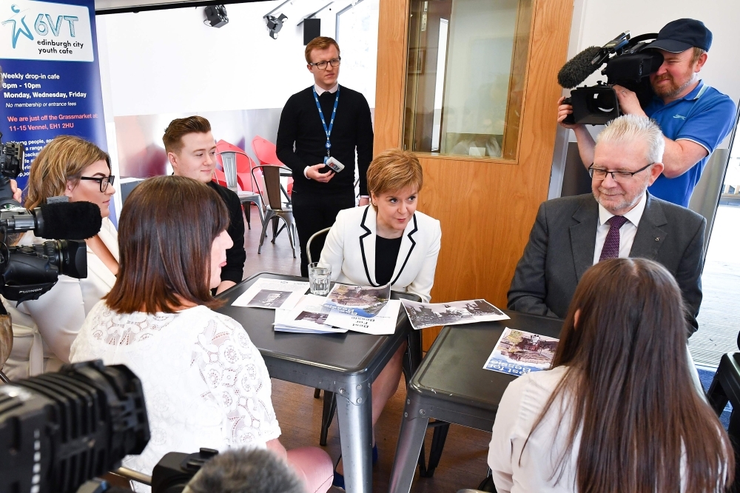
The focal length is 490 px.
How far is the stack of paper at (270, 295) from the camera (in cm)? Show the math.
Edge pixels: (231, 305), (309, 284)
True size ≈ 29.5 cm
Size in the image = √((309 − 231)² + (305 − 284)²) = 81 px
Depth = focal length × true size / size in the image = 490 × 29.5 / 81 = 178.5 cm
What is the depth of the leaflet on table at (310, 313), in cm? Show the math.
Edge pixels: (274, 329), (346, 329)
True size ≈ 23.2 cm
Size in the image = 346 − 274 = 72 px
Depth = focal length × true size / size in the image = 490 × 23.2 / 72 = 157.9 cm
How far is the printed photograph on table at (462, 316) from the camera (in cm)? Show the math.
Edge pixels: (408, 318), (508, 316)
True size ≈ 34.3 cm
Size in the image = √((508 − 408)² + (318 − 316)²) = 100 px
Depth = focal length × true size / size in the image = 490 × 34.3 / 100 = 168.1 cm
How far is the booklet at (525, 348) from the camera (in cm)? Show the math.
Edge pixels: (493, 348), (551, 362)
True size ≈ 17.1 cm
Size in the image = √((551 − 493)² + (362 − 348)²) = 60 px
Depth = focal length × true size / size in the image = 490 × 17.1 / 60 = 139.7 cm
